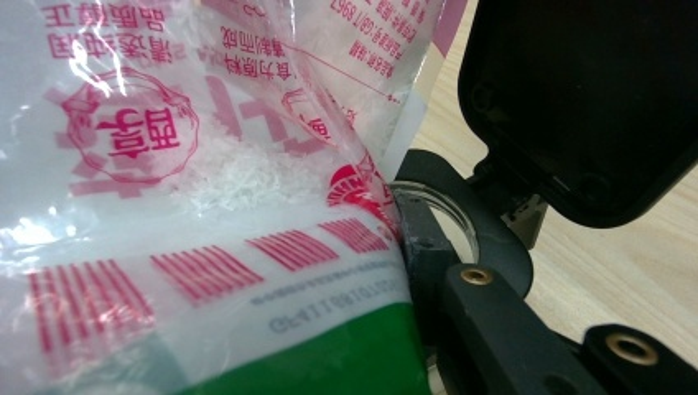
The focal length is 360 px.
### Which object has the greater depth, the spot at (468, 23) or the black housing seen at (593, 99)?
the spot at (468, 23)

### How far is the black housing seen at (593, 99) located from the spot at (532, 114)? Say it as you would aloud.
two centimetres

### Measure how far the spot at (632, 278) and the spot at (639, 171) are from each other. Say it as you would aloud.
twelve centimetres

